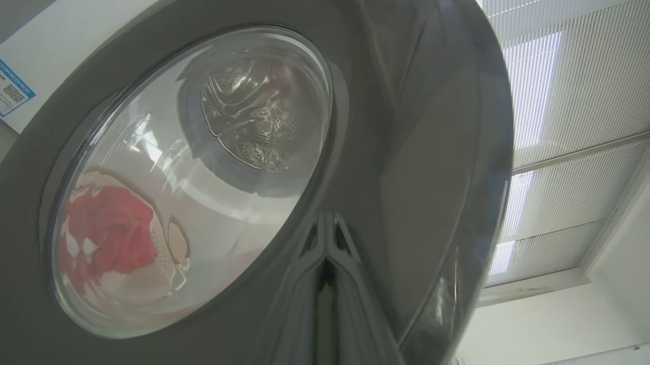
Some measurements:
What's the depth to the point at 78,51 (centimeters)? 35.4 centimeters
